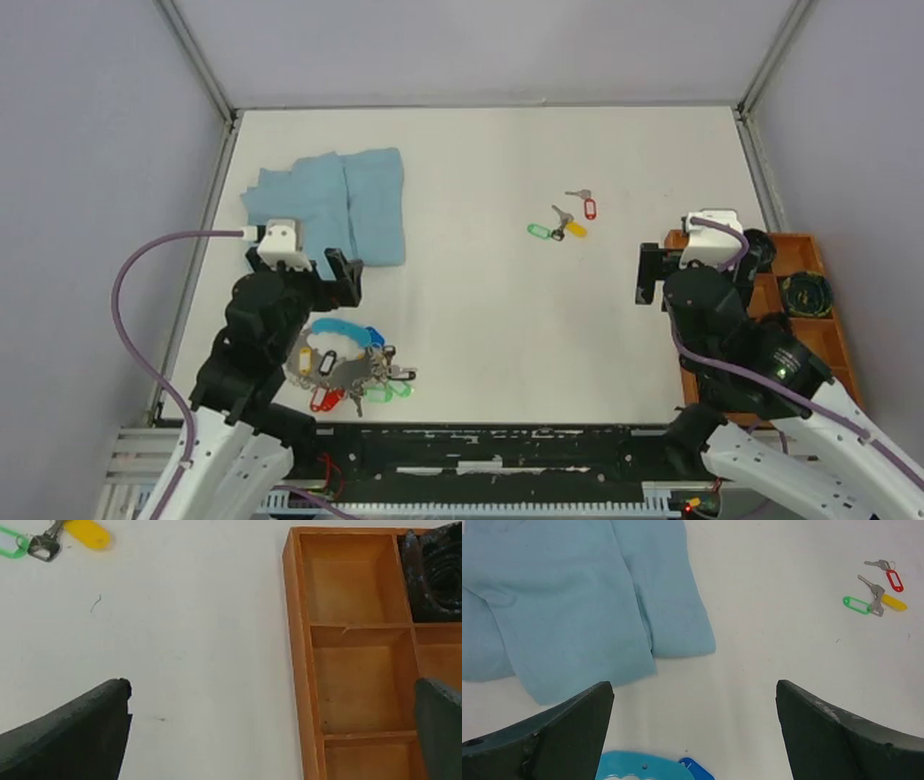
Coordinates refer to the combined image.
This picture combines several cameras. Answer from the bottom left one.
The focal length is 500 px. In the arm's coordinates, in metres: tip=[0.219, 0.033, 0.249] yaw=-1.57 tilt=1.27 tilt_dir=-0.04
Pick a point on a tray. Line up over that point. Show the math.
Tray: at (300, 708)
Where the gripper would land: (228, 771)
Error right in the image: about 0.053 m
Error up in the image: about 0.046 m
Image right, in the arm's axes = (cos(yaw), sin(yaw)) = (cos(-1.57), sin(-1.57)) = (0.001, -1.000)
Image up, in the arm's axes = (-sin(yaw), cos(yaw)) = (1.000, 0.001)
Move = error right * image right + error up * image up = 0.053 * (0.001, -1.000) + 0.046 * (1.000, 0.001) = (0.046, -0.053) m
Target = tip + move = (0.219, 0.033) + (0.046, -0.053) = (0.265, -0.020) m
Length of the move = sqrt(0.046^2 + (-0.053)^2) = 0.070 m
Lined up before moving (within 0.02 m)? 0.070 >= 0.02, so no
